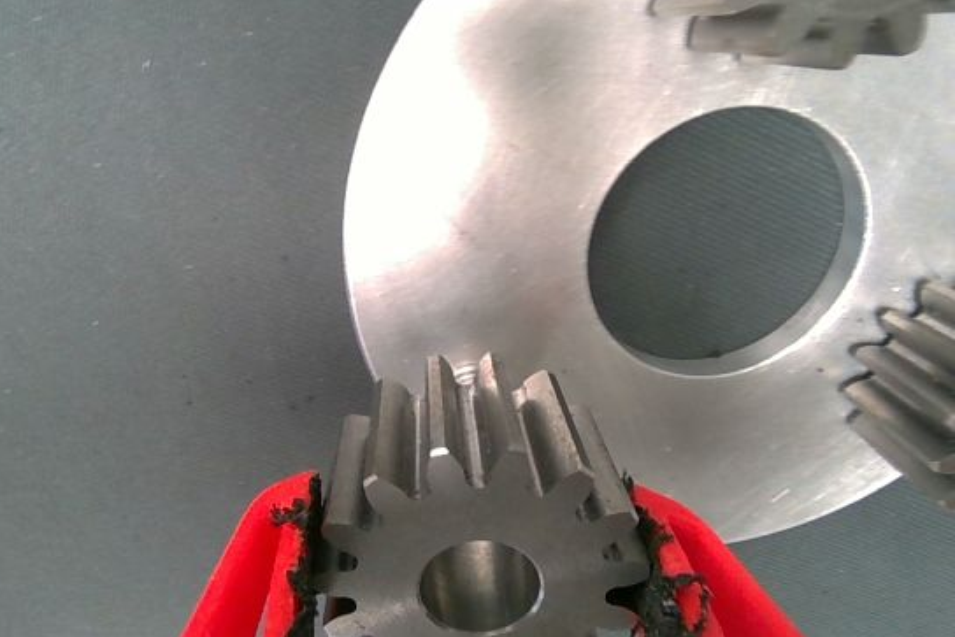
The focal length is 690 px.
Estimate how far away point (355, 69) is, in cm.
11.7
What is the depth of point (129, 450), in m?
0.15
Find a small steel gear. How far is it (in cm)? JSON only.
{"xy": [481, 516], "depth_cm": 8.0}
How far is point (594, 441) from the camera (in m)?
0.09
